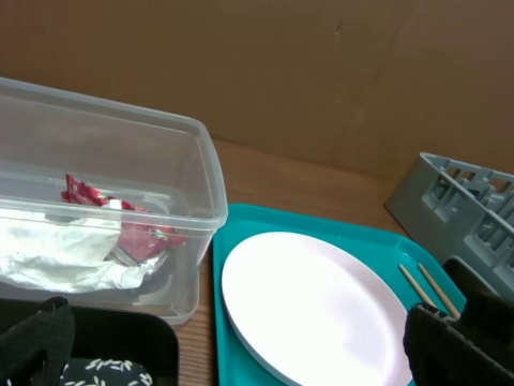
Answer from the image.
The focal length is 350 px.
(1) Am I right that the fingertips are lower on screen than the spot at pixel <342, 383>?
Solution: No.
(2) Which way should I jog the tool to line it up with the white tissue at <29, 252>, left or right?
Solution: Left.
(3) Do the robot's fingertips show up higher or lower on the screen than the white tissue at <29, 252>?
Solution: Lower.
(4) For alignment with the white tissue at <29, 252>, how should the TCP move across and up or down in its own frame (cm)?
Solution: Left: 15.1 cm, down: 7.4 cm.
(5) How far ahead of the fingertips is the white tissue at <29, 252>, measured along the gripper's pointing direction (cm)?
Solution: 13.2 cm.
